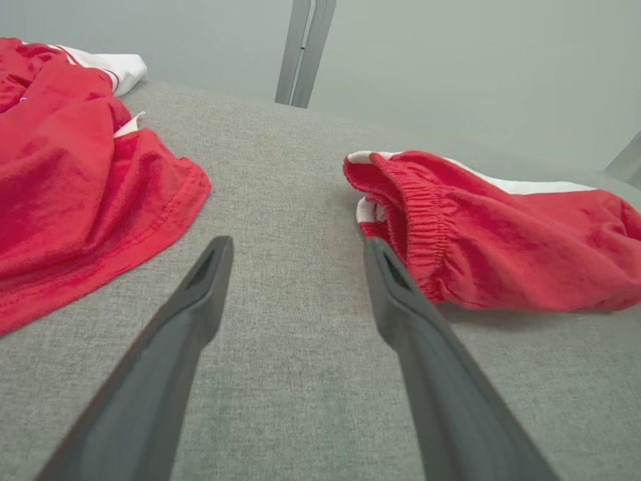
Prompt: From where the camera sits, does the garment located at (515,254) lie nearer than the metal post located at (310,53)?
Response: Yes

